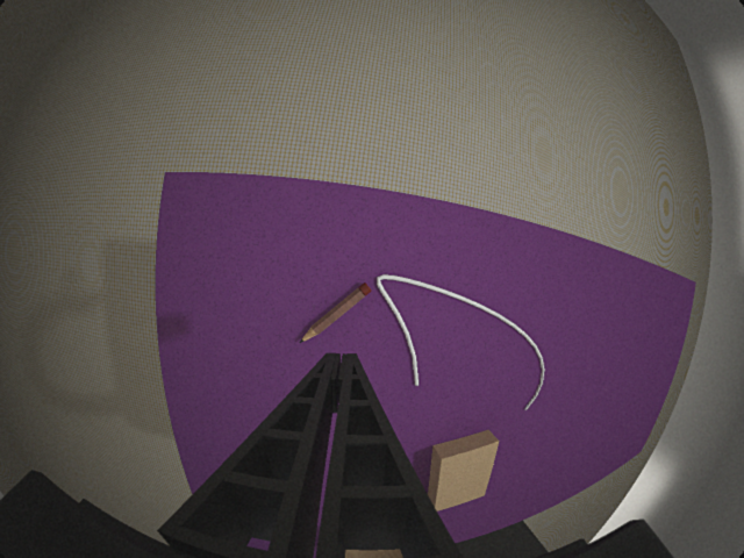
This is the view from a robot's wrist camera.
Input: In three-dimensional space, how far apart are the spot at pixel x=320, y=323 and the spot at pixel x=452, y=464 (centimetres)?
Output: 24 cm
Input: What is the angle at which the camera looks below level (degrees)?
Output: 76 deg
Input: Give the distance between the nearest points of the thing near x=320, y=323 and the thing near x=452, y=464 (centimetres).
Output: 21 cm
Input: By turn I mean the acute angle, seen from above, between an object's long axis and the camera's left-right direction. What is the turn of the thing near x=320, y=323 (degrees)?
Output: 38 deg
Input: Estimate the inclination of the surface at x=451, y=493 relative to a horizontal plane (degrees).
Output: 0 deg
